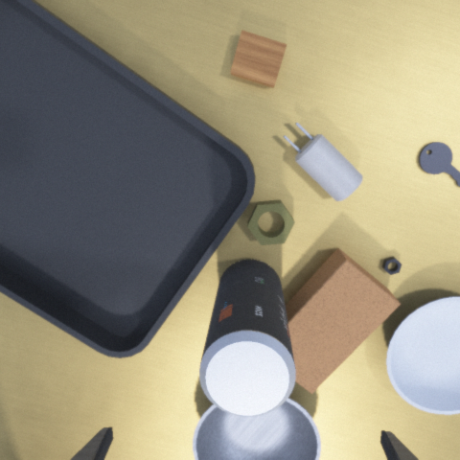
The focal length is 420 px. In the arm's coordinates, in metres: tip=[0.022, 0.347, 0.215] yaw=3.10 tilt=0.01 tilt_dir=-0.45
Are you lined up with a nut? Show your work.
Nut: pixel (277, 234)
Going straight down, the gripper lands at: (251, 244)
Offset right in the picture ≈ 0.020 m
Offset up in the picture ≈ 0.012 m
Picture right, in the arm's axes = (cos(yaw), sin(yaw)) = (cos(3.10), sin(3.10)) = (-0.999, 0.042)
Picture up, in the arm's axes = (-sin(yaw), cos(yaw)) = (-0.042, -0.999)
Move = offset right * picture right + offset up * picture up = 0.020 * (-0.999, 0.042) + 0.012 * (-0.042, -0.999) = (-0.020, -0.011) m
New position = tip + move = (0.022, 0.347) + (-0.020, -0.011) = (0.002, 0.336) m
Distance to move = sqrt((-0.020)^2 + (-0.011)^2) = 0.023 m
Lined up (within 0.02 m)? 0.023 >= 0.02, so no
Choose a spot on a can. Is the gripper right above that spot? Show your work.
Can: pixel (248, 342)
Going straight down, the gripper lands at: (251, 244)
Offset right in the picture ≈ -0.001 m
Offset up in the picture ≈ -0.016 m
Picture right, in the arm's axes = (cos(yaw), sin(yaw)) = (cos(3.10), sin(3.10)) = (-0.999, 0.042)
Picture up, in the arm's axes = (-sin(yaw), cos(yaw)) = (-0.042, -0.999)
Move = offset right * picture right + offset up * picture up = -0.001 * (-0.999, 0.042) + (-0.016) * (-0.042, -0.999) = (0.002, 0.016) m
New position = tip + move = (0.022, 0.347) + (0.002, 0.016) = (0.024, 0.363) m
Distance to move = sqrt(0.002^2 + 0.016^2) = 0.016 m
Lined up (within 0.02 m)? 0.016 < 0.02, so yes
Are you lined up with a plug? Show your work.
Plug: pixel (328, 167)
Going straight down, the gripper lands at: (251, 244)
Offset right in the picture ≈ 0.055 m
Offset up in the picture ≈ 0.066 m
Picture right, in the arm's axes = (cos(yaw), sin(yaw)) = (cos(3.10), sin(3.10)) = (-0.999, 0.042)
Picture up, in the arm's axes = (-sin(yaw), cos(yaw)) = (-0.042, -0.999)
Move = offset right * picture right + offset up * picture up = 0.055 * (-0.999, 0.042) + 0.066 * (-0.042, -0.999) = (-0.058, -0.064) m
New position = tip + move = (0.022, 0.347) + (-0.058, -0.064) = (-0.036, 0.283) m
Distance to move = sqrt((-0.058)^2 + (-0.064)^2) = 0.086 m
Lined up (within 0.02 m)? 0.086 >= 0.02, so no
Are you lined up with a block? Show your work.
Block: pixel (258, 58)
Going straight down, the gripper lands at: (251, 244)
Offset right in the picture ≈ 0.003 m
Offset up in the picture ≈ 0.141 m
Picture right, in the arm's axes = (cos(yaw), sin(yaw)) = (cos(3.10), sin(3.10)) = (-0.999, 0.042)
Picture up, in the arm's axes = (-sin(yaw), cos(yaw)) = (-0.042, -0.999)
Move = offset right * picture right + offset up * picture up = 0.003 * (-0.999, 0.042) + 0.141 * (-0.042, -0.999) = (-0.009, -0.141) m
New position = tip + move = (0.022, 0.347) + (-0.009, -0.141) = (0.013, 0.206) m
Distance to move = sqrt((-0.009)^2 + (-0.141)^2) = 0.141 m
Lined up (within 0.02 m)? 0.141 >= 0.02, so no
